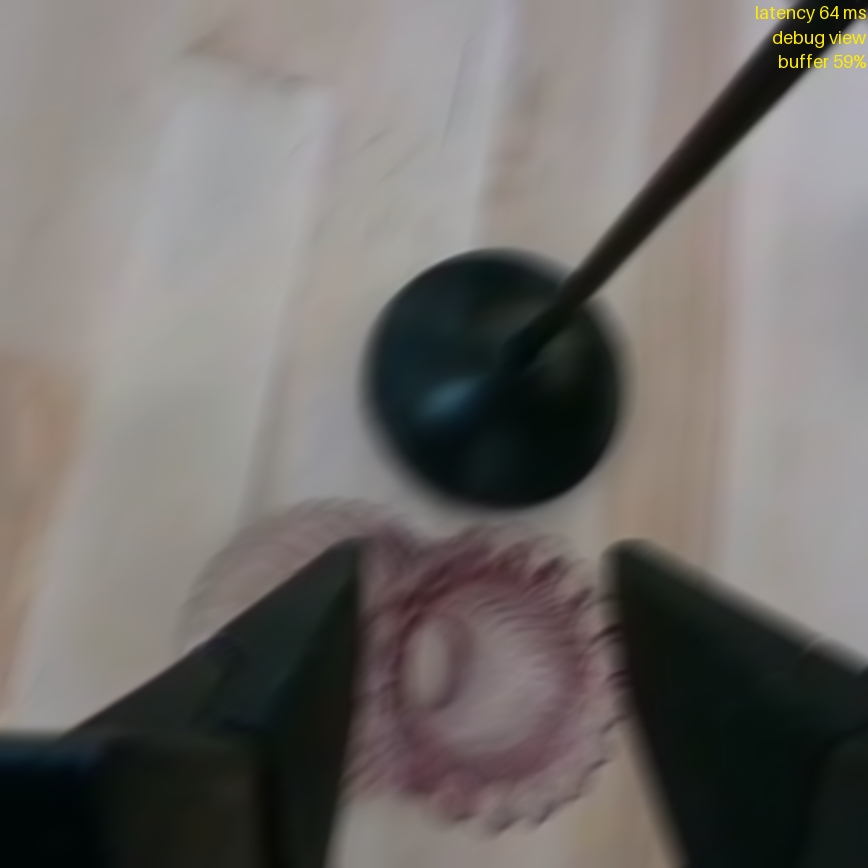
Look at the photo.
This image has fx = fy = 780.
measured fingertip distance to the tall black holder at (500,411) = 11.2 centimeters
